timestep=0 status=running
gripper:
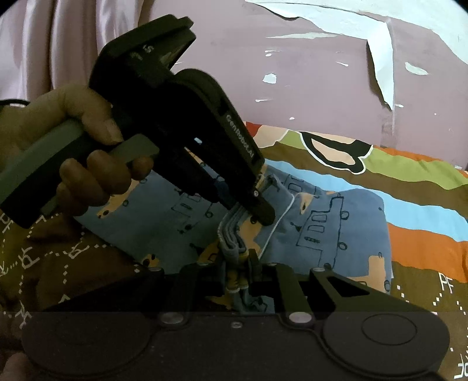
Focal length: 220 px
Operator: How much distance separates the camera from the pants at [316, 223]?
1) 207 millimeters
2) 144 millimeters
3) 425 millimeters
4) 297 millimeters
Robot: 1
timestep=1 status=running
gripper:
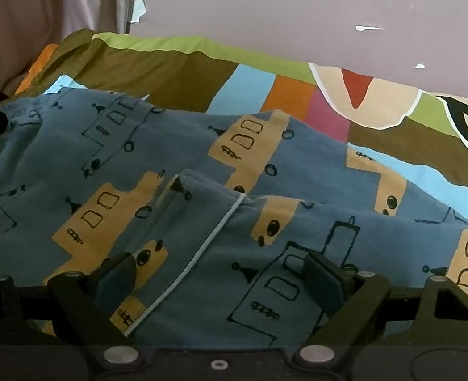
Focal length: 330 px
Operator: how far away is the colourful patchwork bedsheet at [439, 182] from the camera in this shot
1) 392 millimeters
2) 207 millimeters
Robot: 2
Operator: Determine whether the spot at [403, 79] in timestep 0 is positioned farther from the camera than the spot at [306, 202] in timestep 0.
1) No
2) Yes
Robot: 2
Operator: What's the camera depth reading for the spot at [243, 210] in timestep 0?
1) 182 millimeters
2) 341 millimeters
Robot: 1
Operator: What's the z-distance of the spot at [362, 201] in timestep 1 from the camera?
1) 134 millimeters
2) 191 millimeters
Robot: 2
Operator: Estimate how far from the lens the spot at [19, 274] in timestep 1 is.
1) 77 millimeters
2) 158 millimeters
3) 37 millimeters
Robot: 2
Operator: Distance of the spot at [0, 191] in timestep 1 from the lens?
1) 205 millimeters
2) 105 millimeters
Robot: 1
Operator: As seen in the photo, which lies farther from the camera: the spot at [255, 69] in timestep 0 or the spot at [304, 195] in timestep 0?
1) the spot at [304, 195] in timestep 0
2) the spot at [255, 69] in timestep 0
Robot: 2
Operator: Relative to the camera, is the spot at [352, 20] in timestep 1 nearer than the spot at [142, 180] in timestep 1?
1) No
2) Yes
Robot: 1
